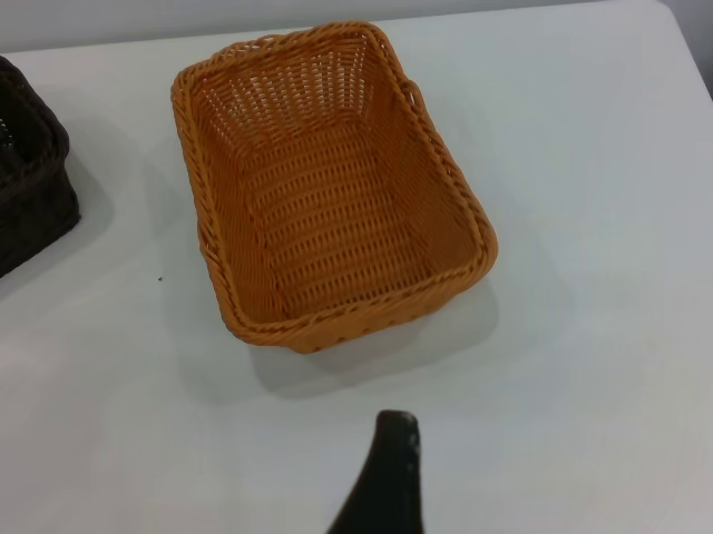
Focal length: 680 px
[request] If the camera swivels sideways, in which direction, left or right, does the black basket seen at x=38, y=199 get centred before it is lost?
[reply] Left
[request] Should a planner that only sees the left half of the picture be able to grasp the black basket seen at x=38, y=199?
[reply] Yes
